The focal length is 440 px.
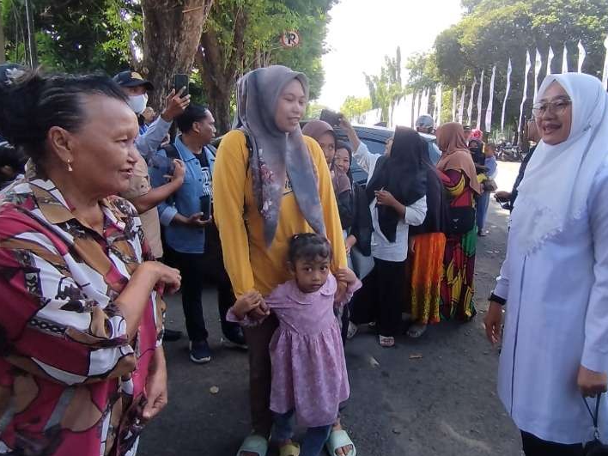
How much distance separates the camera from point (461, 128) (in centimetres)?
377

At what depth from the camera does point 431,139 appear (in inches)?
210

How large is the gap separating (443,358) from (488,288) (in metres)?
1.80

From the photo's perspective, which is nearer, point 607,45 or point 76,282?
point 76,282

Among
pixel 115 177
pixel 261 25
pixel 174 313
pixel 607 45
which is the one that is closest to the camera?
pixel 115 177

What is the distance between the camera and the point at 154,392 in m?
1.53

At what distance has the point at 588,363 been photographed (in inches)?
58.3

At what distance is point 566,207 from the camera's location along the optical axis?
1.52m

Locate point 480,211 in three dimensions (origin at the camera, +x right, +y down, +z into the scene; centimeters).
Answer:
(272, -25, 657)

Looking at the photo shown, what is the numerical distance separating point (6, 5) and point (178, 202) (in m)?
11.5

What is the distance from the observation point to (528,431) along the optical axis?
171 cm

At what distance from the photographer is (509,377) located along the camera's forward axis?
6.02ft

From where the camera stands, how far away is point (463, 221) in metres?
3.81

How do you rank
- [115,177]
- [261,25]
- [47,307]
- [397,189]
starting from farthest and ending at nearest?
[261,25], [397,189], [115,177], [47,307]

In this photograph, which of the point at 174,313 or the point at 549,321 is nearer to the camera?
the point at 549,321

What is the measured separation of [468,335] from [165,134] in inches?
116

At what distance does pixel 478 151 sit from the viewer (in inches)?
274

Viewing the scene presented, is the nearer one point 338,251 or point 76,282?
point 76,282

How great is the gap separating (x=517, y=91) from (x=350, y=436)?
3549 centimetres

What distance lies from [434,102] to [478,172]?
3716cm

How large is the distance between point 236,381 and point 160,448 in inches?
28.1

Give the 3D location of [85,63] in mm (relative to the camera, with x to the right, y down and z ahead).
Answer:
(-6743, -5135, 14570)

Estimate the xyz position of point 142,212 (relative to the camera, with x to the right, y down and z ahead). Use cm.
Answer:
(-97, -10, 283)
